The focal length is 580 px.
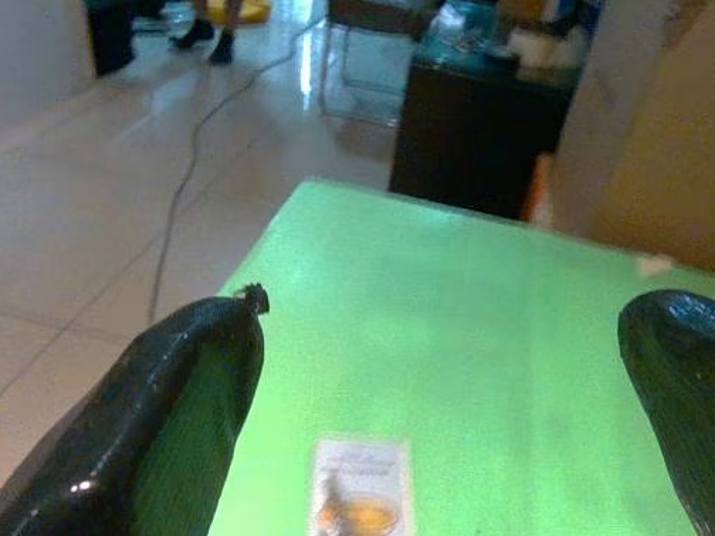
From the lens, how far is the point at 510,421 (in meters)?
0.351

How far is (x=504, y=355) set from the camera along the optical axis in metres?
0.399

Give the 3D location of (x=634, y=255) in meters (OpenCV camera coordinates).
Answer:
(0.264, -0.011, 0.532)

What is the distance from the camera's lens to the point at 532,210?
2.637 ft

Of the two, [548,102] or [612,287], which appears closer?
[612,287]

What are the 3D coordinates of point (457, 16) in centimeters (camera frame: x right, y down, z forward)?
(19.0, -48.0, 108.1)

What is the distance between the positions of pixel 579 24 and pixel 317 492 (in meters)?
1.047

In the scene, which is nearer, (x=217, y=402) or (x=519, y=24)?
(x=217, y=402)

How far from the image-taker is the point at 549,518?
0.299m

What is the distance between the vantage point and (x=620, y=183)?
0.536 metres

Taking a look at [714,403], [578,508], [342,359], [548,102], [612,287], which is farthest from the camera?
[548,102]

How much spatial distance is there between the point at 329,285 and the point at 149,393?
372 mm

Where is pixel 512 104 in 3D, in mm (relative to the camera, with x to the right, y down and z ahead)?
(241, -255, 880)

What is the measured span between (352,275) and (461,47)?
64.4 cm

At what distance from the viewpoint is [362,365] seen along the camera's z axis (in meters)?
0.375

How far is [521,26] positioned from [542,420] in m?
0.835

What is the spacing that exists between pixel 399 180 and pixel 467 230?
48.8 centimetres

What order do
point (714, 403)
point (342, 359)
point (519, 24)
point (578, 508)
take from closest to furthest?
point (714, 403) < point (578, 508) < point (342, 359) < point (519, 24)

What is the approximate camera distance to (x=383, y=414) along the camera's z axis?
0.343m

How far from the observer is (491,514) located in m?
0.298

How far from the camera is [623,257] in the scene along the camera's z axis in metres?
0.527

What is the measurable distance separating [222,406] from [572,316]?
408 millimetres
